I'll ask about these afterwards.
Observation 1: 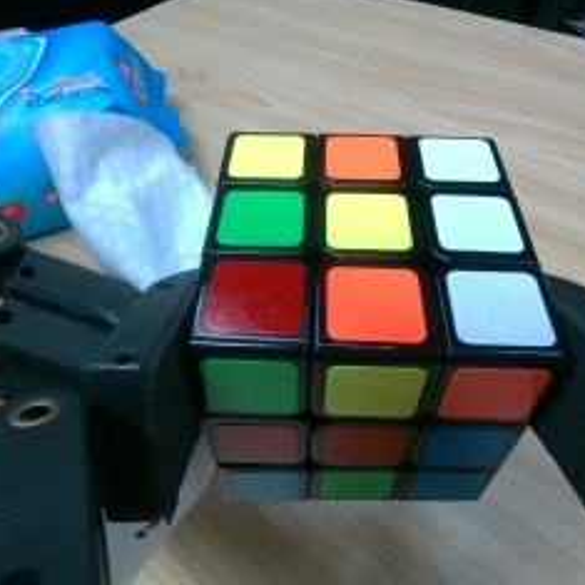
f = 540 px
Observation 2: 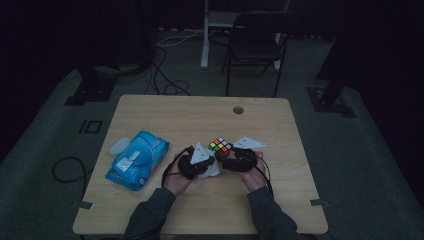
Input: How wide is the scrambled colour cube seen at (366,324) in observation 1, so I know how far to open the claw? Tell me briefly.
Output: I'd estimate 0.048 m.
